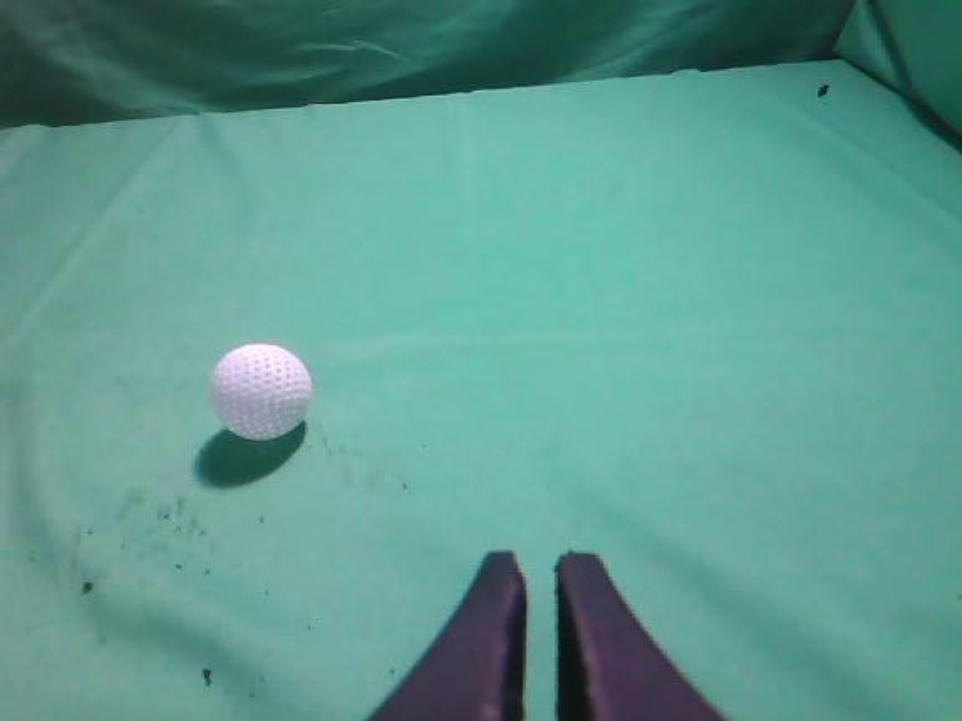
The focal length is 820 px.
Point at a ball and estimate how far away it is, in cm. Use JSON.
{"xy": [262, 386], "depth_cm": 31.9}
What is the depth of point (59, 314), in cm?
44.1
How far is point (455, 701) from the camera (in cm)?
7.7
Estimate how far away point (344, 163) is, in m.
0.57
